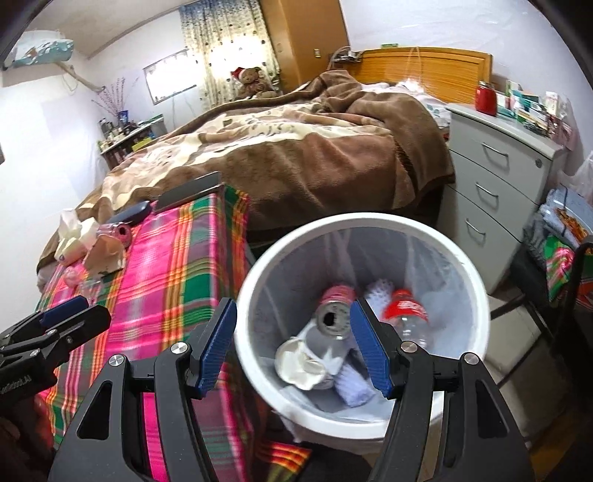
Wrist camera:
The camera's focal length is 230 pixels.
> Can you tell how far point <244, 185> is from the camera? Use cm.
59.9 cm
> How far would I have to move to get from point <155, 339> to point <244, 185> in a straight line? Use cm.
48.0 cm
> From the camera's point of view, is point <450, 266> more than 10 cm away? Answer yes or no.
yes
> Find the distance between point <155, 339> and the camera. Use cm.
20.0 cm
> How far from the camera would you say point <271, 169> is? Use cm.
60.7 cm
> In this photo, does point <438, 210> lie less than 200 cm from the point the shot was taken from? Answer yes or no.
yes
